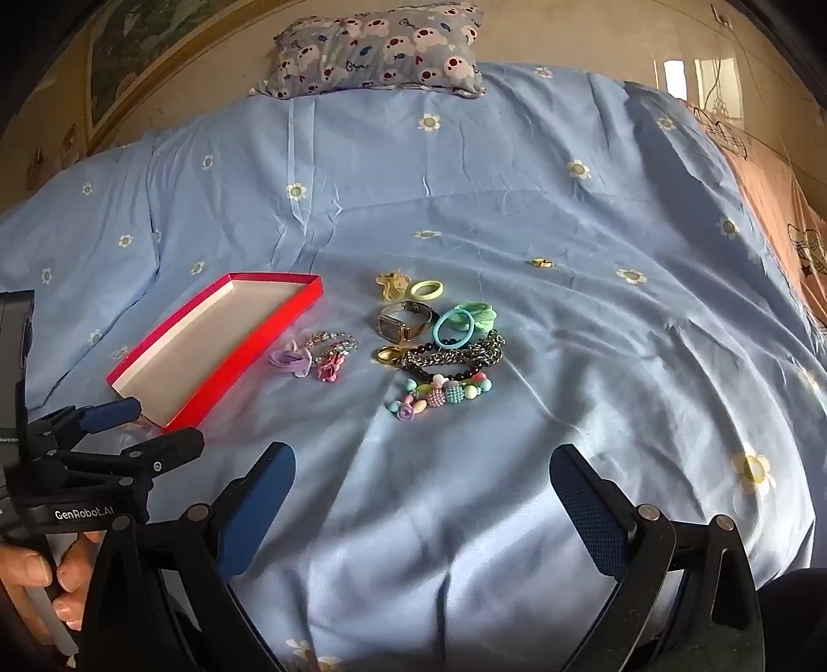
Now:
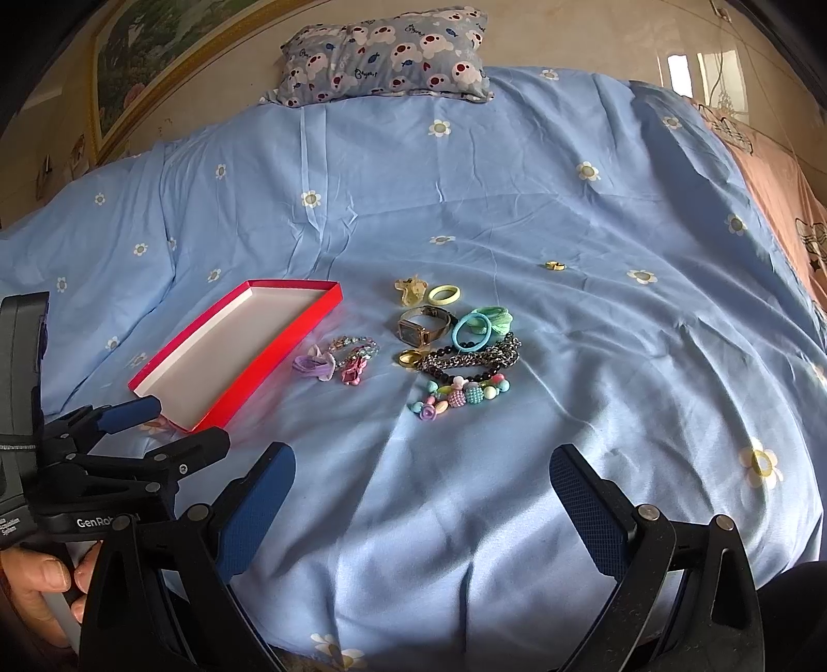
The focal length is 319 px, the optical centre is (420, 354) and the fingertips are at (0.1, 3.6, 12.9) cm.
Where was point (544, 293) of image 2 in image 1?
[530, 290]
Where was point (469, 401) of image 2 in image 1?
[448, 401]
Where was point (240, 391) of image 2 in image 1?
[216, 386]
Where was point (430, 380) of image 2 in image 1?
[409, 378]
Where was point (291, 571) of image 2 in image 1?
[262, 577]
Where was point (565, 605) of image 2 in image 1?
[550, 615]
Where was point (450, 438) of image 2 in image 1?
[428, 440]
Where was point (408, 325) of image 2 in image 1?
[388, 321]
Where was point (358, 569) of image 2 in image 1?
[331, 576]
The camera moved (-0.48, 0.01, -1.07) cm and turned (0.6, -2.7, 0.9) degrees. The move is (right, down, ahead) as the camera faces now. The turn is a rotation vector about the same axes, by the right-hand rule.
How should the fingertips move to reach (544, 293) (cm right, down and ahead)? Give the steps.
Match in image 1: (530, 290)
Lens distortion: small
Without the rotation = (530, 290) rotated by (-0.6, 2.7, -0.9) degrees = (546, 291)
Disparity in x = 546 - 544 = 2 px, too small to triangulate
Depth by eye ≈ 33.1 cm
Right of the camera ≈ 13.8 cm
Down from the camera ≈ -6.8 cm
From the fingertips = (right, down, depth) - fingertips = (13.8, -6.8, 33.1) - (0.1, 3.6, 12.9) = (13.7, -10.4, 20.2) cm
Between the fingers? no
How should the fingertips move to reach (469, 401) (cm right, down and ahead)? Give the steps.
Match in image 1: (448, 401)
Lens distortion: small
Without the rotation = (448, 401) rotated by (-0.6, 2.7, -0.9) degrees = (464, 404)
Disparity in x = 464 - 469 = -5 px, too small to triangulate
Depth by eye ≈ 23.6 cm
Right of the camera = (x - centre x) · depth / focal length = (469 - 420) · 23.6 / 319 = 3.6 cm
Down from the camera = (y - centre y) · depth / focal length = (401 - 354) · 23.6 / 319 = 3.5 cm
From the fingertips = (right, down, depth) - fingertips = (3.6, 3.5, 23.6) - (0.1, 3.6, 12.9) = (3.5, -0.1, 10.7) cm
Between the fingers? no
